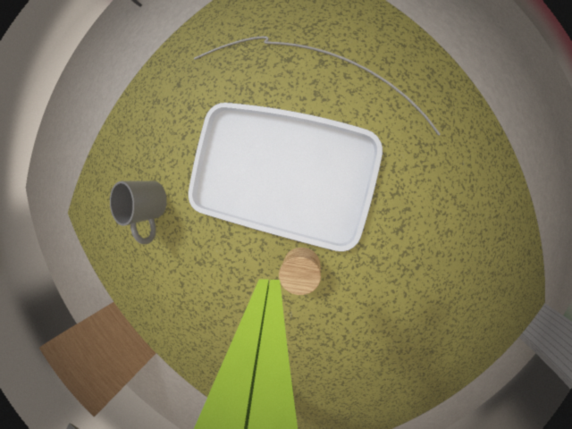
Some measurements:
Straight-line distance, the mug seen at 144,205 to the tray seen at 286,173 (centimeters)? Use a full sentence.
A string stretched from the mug seen at 144,205 to the tray seen at 286,173 would measure 21cm.
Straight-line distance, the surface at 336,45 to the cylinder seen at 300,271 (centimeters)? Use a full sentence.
A string stretched from the surface at 336,45 to the cylinder seen at 300,271 would measure 33cm.
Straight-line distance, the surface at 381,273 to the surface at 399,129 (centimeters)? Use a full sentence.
A string stretched from the surface at 381,273 to the surface at 399,129 would measure 21cm.
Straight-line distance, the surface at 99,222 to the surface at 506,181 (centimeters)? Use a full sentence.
A string stretched from the surface at 99,222 to the surface at 506,181 would measure 84cm.
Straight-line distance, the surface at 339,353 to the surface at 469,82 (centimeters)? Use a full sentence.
A string stretched from the surface at 339,353 to the surface at 469,82 would measure 53cm.
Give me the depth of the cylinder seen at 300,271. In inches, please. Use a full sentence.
In camera coordinates, the cylinder seen at 300,271 has a depth of 10in.
